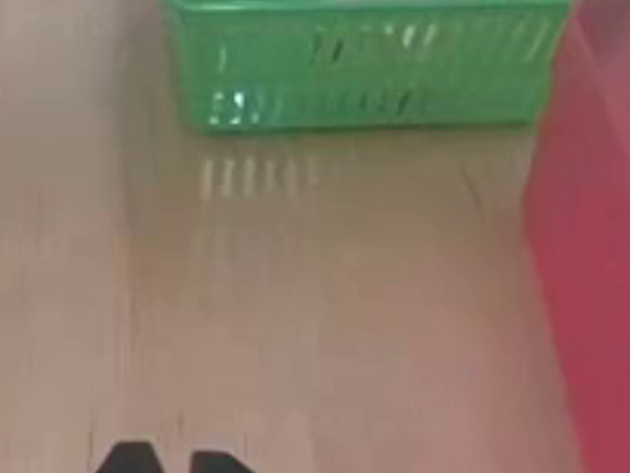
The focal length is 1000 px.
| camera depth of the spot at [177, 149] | 13.3 in. |
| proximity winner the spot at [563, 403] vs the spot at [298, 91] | The spot at [563, 403]. |
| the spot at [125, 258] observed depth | 11.7 in. |
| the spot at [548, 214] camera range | 12.2 in. |
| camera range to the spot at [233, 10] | 12.0 in. |
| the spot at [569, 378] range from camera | 11.2 in. |
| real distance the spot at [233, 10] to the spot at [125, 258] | 3.1 in. |
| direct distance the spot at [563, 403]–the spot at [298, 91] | 5.0 in. |
